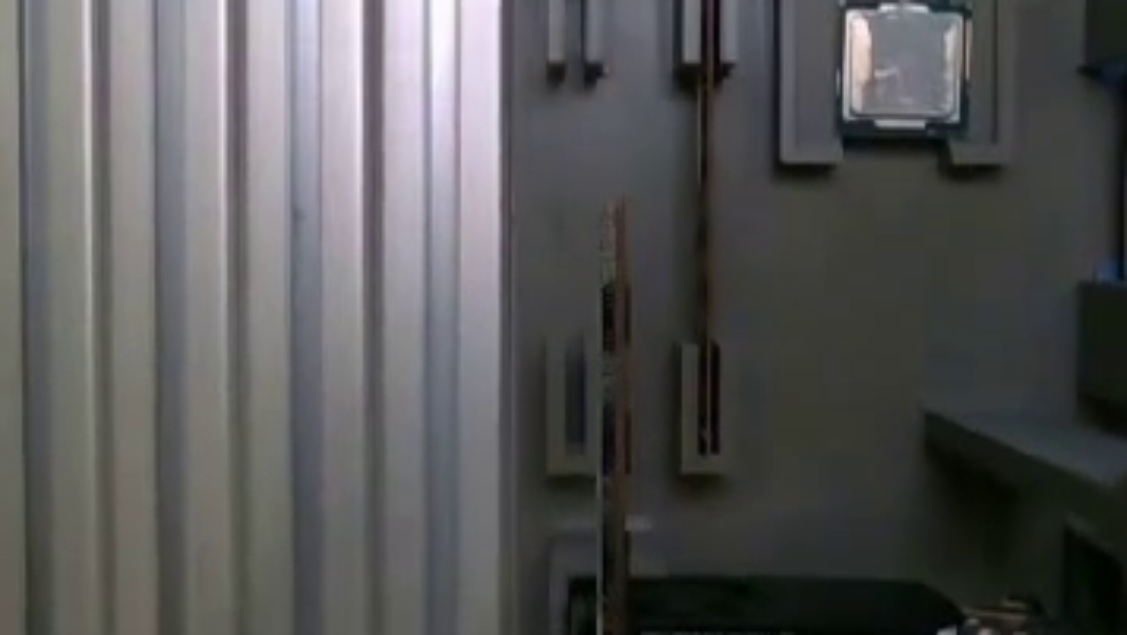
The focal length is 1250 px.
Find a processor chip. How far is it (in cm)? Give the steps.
Pixel: (904, 80)
Endpoints: (904, 4), (904, 134)
Span in pixels = 134 - 4 = 130 px
True span: about 3.5 cm
Depth = focal length * true span / span in pixels = 1250 * 3.5 / 130 = 33.7 cm
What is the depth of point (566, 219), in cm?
35.3
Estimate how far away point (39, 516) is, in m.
0.366
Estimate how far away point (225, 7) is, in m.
0.359
